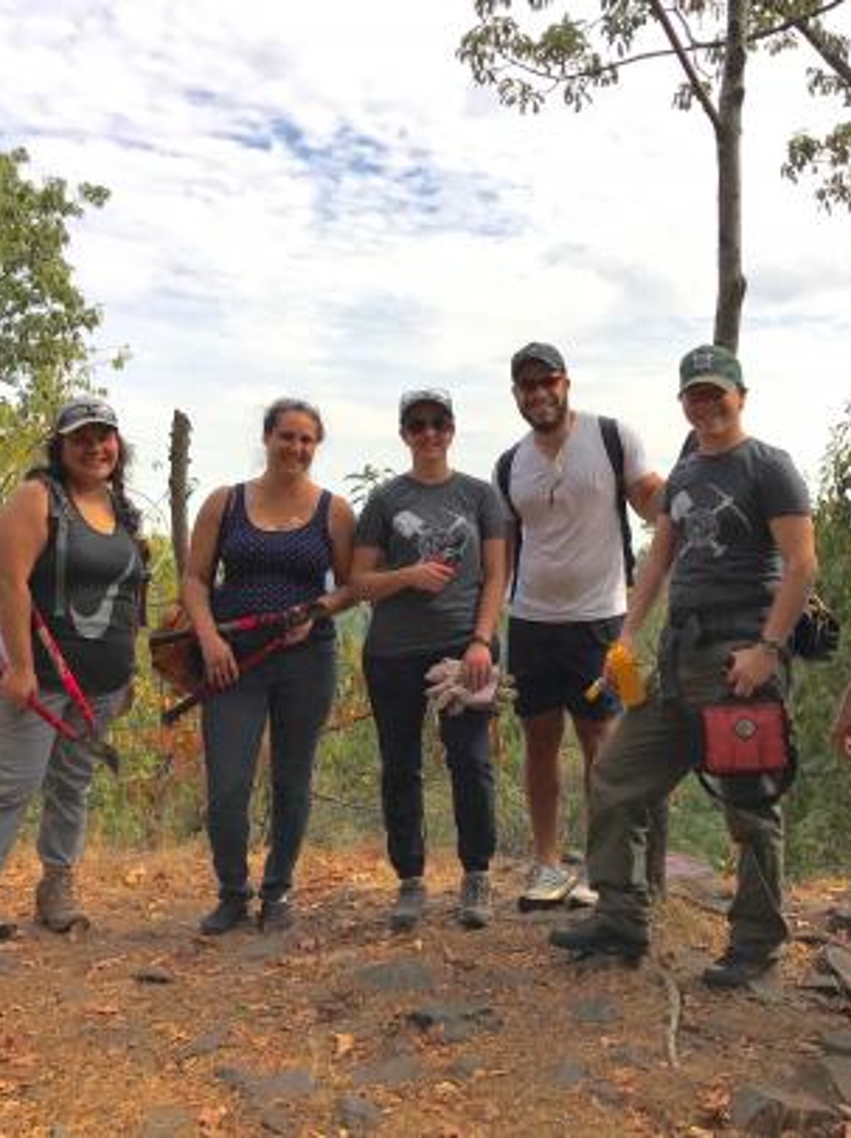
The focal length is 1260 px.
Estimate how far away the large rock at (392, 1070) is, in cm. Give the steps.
Edge pixels: (354, 1082), (421, 1063)
Real span ~ 19.2 cm
Span in pixels = sqrt((421 - 354)**2 + (1082 - 1063)**2) = 70 px
Depth = focal length * real span / span in pixels = 1260 * 19.2 / 70 = 345.6 cm
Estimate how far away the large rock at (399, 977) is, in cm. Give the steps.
Edge pixels: (357, 980), (432, 973)
Real span ~ 24.7 cm
Span in pixels = sqrt((432 - 357)**2 + (980 - 973)**2) = 75 px
Depth = focal length * real span / span in pixels = 1260 * 24.7 / 75 = 415.0 cm
